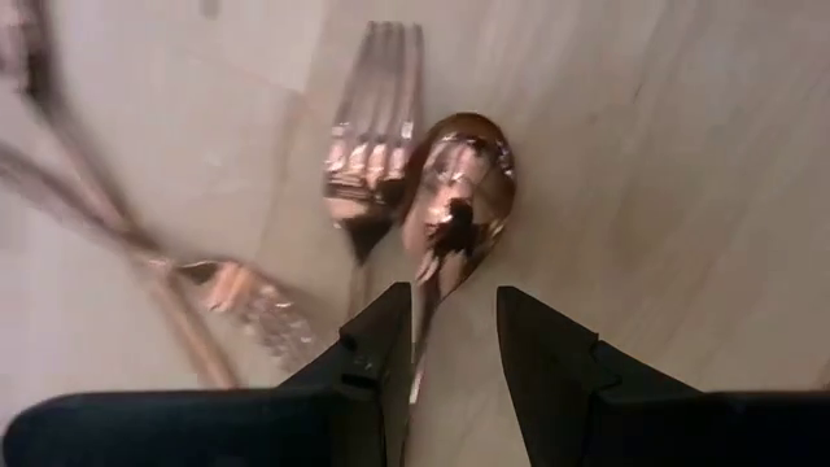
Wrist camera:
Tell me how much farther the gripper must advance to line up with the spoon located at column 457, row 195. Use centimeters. About 3.0 centimeters.
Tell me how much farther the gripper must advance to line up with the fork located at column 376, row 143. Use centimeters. About 4.2 centimeters.
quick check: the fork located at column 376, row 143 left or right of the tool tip Left, no doubt.
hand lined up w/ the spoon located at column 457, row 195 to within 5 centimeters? Yes
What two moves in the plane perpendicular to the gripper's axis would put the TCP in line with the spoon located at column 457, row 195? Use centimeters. Move the gripper 0.2 centimeters right and 2.3 centimeters up.
